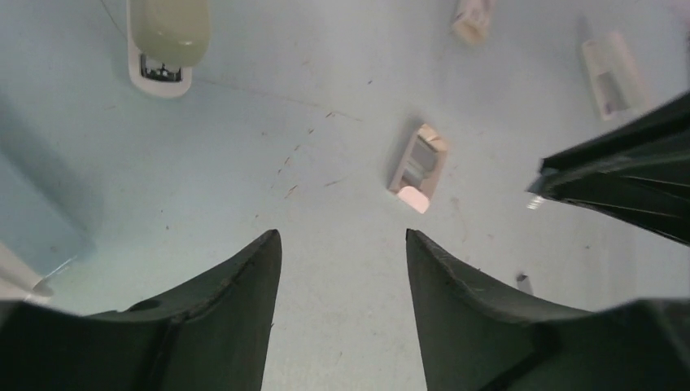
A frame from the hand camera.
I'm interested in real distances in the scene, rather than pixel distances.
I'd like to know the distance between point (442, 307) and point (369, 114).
0.191 metres
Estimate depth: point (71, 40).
0.170 metres
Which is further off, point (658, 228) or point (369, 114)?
point (369, 114)
